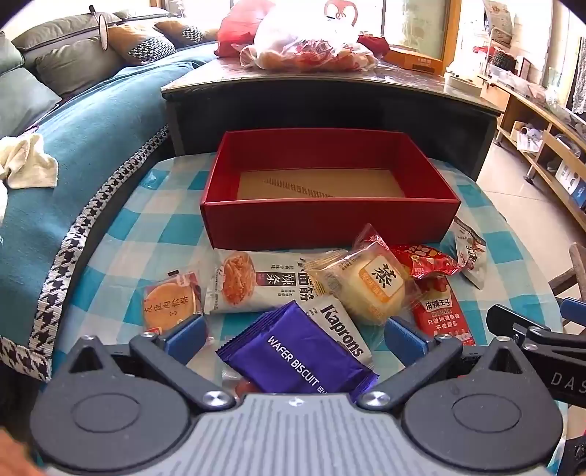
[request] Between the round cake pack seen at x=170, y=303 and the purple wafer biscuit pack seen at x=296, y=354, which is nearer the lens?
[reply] The purple wafer biscuit pack
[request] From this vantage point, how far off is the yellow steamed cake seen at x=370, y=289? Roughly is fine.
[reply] 22 cm
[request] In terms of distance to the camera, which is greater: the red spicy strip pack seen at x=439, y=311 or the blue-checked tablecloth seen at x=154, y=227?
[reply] The blue-checked tablecloth
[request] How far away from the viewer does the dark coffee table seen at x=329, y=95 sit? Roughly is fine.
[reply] 37 cm
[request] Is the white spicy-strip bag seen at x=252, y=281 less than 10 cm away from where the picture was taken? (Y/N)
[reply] N
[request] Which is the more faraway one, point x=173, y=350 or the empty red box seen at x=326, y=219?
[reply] The empty red box seen at x=326, y=219
